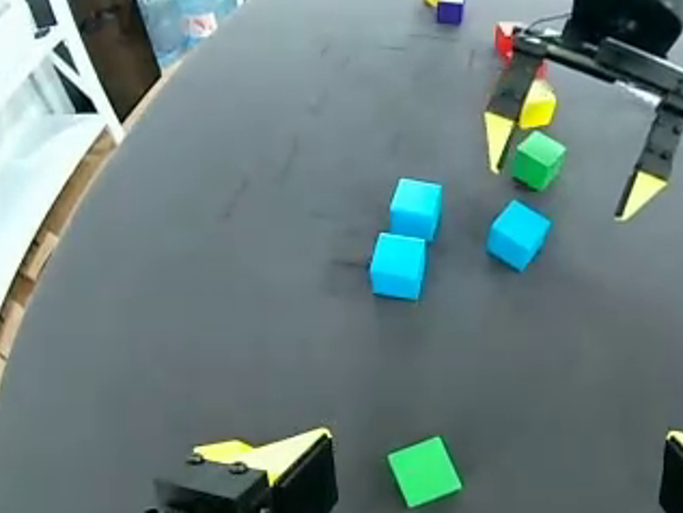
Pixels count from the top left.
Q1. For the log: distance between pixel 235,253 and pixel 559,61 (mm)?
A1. 268 millimeters

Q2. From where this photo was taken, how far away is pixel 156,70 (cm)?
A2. 188.0 centimeters

